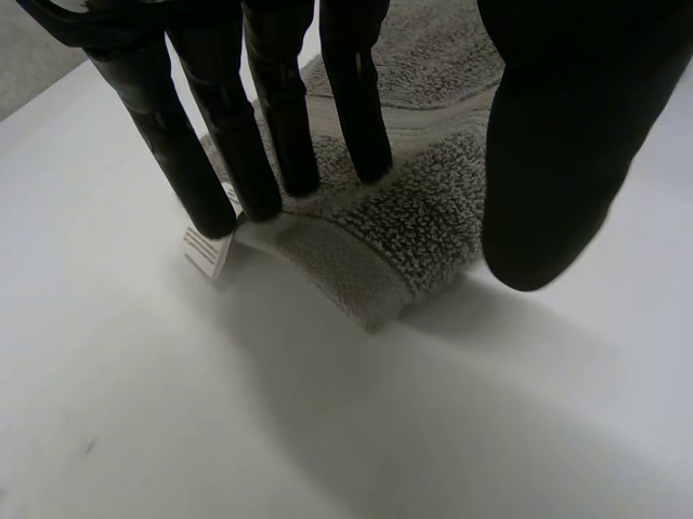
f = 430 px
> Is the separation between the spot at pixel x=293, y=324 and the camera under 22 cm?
Yep.
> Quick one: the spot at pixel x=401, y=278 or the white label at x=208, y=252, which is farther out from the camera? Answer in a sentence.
It's the white label at x=208, y=252.
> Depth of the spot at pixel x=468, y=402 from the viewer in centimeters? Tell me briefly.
13.0 cm or so.
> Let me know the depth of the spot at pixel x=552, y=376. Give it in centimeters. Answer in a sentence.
It's 12.9 cm away.
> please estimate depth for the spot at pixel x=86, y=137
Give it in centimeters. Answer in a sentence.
It's 37.6 cm away.
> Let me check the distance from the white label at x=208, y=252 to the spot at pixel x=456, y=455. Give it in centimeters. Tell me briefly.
Straight line: 13.0 cm.
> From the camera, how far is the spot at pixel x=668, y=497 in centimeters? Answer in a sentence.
It's 10.6 cm away.
